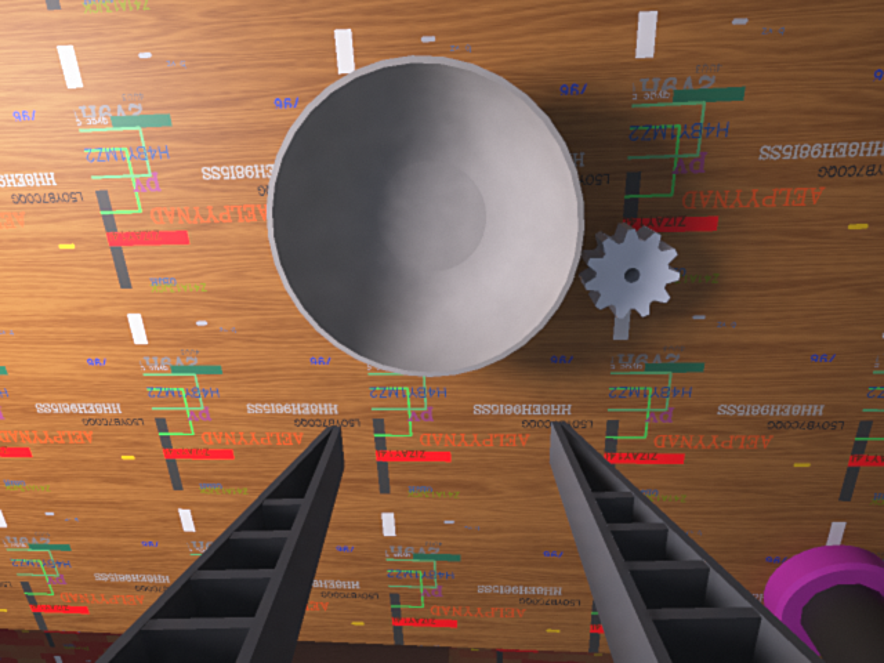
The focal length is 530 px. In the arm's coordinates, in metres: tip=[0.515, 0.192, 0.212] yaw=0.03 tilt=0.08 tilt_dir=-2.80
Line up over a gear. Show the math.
Gear: at (636, 279)
Going straight down, the gripper lands at: (470, 250)
Error right in the picture ≈ 0.096 m
Error up in the picture ≈ -0.015 m
Picture right, in the arm's axes = (cos(yaw), sin(yaw)) = (cos(0.03), sin(0.03)) = (1.000, 0.030)
Picture up, in the arm's axes = (-sin(yaw), cos(yaw)) = (-0.030, 1.000)
Move = error right × picture right + error up × picture up = 0.096 × (1.000, 0.030) + (-0.015) × (-0.030, 1.000) = (0.096, -0.012) m
Target = tip + move = (0.515, 0.192) + (0.096, -0.012) = (0.611, 0.180) m
Distance to move = √(0.096² + (-0.012)²) = 0.097 m
Lined up before moving (within 0.02 m)? 0.097 ≥ 0.02, so no
